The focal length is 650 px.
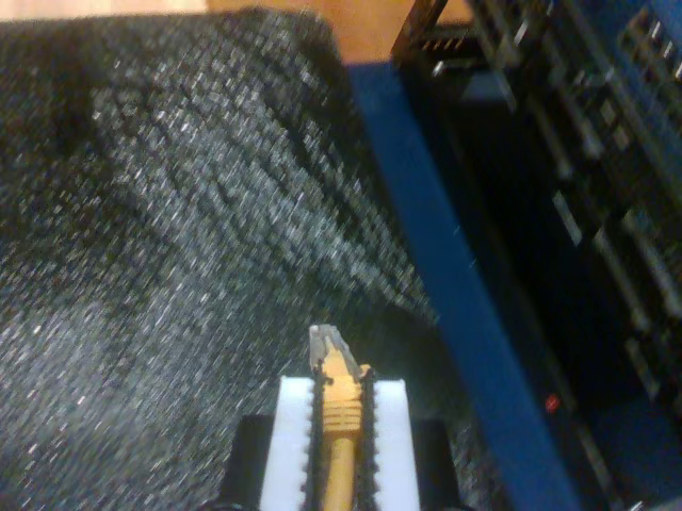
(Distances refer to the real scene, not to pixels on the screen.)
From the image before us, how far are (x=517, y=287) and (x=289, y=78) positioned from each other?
0.250 metres

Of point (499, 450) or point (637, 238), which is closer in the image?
point (637, 238)

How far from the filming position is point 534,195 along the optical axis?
1.829ft

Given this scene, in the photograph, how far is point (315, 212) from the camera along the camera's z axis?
1.610 feet

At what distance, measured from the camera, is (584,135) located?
40.3 cm

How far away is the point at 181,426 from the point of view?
16.03 inches

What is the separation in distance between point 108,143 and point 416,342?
0.859 feet

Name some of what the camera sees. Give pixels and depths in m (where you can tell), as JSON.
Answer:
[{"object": "black mat", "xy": [160, 266], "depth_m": 0.440}, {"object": "rack", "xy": [448, 266], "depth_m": 0.545}, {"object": "cable", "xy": [339, 426]}, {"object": "plug", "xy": [327, 346]}]

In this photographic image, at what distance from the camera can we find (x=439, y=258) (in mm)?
546

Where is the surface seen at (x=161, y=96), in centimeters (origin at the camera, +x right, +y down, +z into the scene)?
(-13.9, -11.6, 48.4)

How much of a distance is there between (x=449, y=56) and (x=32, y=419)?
0.455 meters

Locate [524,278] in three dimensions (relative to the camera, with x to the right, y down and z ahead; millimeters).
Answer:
(141, 20, 523)

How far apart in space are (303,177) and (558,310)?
0.745 ft

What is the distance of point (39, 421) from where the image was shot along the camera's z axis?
0.384 metres

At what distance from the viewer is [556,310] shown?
516mm

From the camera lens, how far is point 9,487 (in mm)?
367

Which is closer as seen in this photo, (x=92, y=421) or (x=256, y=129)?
(x=92, y=421)

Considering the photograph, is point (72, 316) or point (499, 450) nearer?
point (72, 316)
